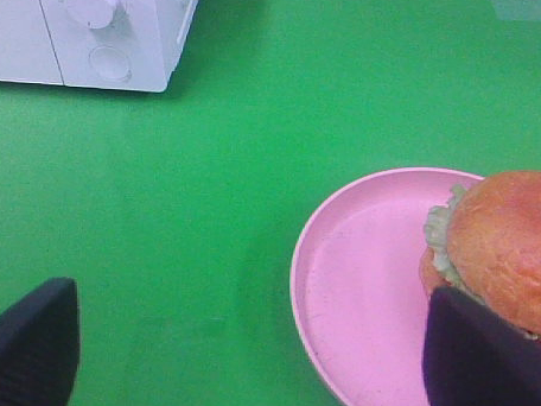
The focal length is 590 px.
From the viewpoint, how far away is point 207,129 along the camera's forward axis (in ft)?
1.625

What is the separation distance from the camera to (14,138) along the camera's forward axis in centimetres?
48.4

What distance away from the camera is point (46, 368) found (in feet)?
0.333

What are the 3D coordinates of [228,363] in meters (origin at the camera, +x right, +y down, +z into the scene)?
(-0.026, 0.097, 0.365)

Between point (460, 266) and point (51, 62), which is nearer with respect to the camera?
point (460, 266)

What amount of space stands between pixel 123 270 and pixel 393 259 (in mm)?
184

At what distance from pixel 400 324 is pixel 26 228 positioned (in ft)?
0.876

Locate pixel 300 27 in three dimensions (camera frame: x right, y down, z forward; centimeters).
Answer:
(3.1, -17.8, 59.5)

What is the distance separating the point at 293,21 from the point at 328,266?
0.985 feet

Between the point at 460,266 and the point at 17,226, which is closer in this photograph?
the point at 460,266

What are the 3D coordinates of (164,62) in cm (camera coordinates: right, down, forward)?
(-8.8, -11.7, 48.6)

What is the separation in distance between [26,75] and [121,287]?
0.225 meters

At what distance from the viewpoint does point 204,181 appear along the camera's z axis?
45.9 centimetres

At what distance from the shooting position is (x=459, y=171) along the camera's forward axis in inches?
17.30

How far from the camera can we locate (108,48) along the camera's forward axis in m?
0.473

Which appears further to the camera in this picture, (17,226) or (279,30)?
(279,30)

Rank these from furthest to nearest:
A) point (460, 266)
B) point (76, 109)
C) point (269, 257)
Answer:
point (76, 109)
point (269, 257)
point (460, 266)

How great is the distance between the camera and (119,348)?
369mm

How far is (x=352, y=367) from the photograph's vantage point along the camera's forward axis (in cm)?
36.4

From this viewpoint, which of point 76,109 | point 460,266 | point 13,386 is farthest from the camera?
point 76,109

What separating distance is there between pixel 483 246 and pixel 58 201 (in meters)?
0.300

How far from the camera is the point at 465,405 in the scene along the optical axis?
10.7 cm

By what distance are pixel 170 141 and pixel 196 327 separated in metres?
0.170
